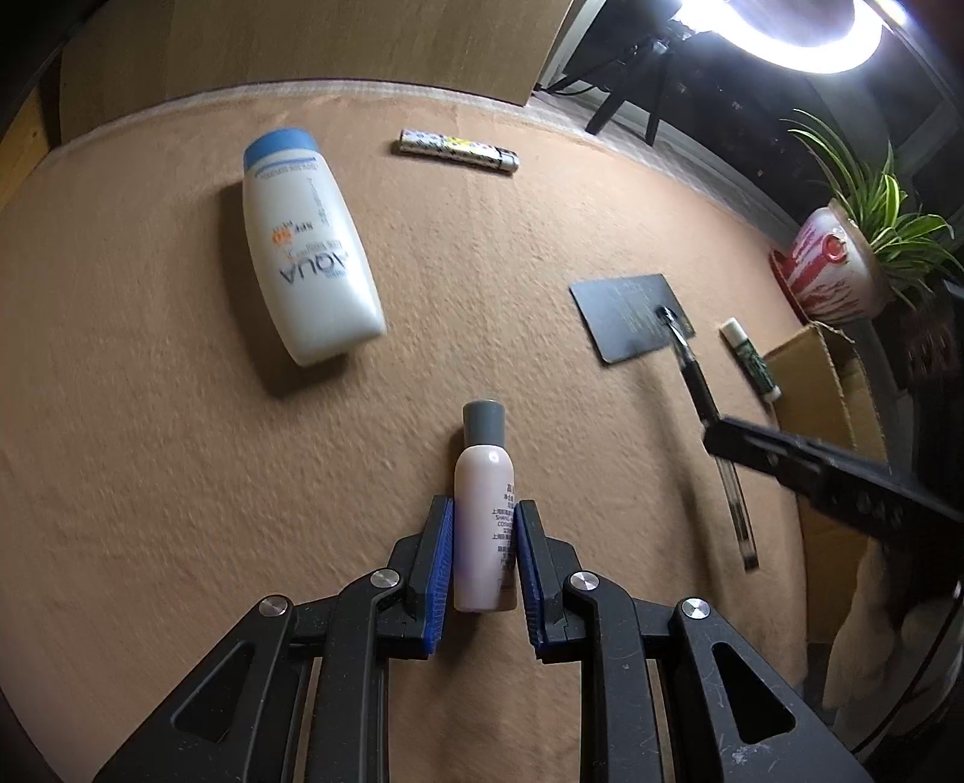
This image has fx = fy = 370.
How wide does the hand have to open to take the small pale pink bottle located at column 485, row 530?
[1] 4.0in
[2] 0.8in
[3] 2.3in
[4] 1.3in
2
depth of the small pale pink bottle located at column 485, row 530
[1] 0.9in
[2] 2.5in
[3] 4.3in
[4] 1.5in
3
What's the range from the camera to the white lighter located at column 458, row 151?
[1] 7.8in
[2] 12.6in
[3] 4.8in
1
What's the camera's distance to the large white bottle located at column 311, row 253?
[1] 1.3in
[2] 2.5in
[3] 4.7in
3
